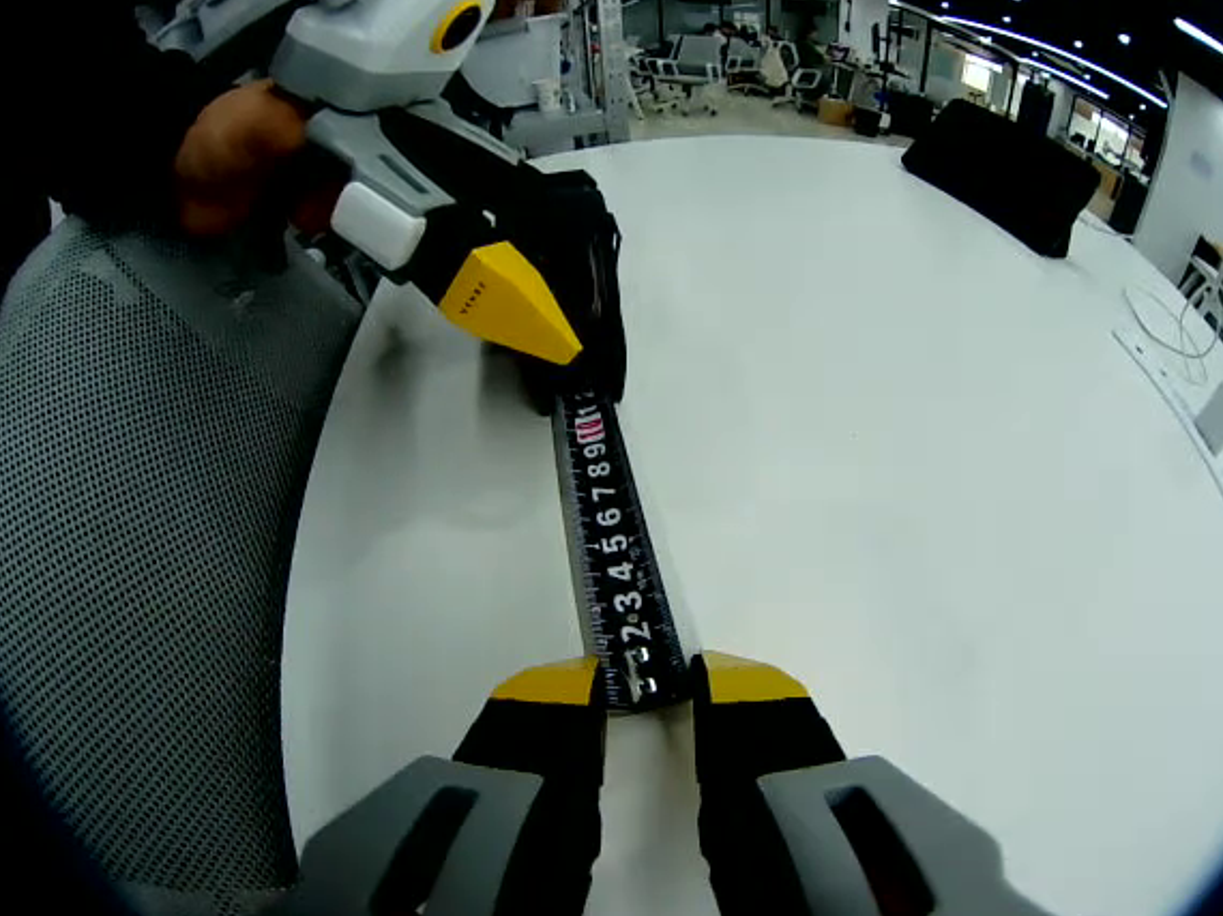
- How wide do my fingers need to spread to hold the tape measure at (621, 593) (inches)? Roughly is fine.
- about 1in
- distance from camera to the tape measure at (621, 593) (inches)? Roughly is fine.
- about 5in
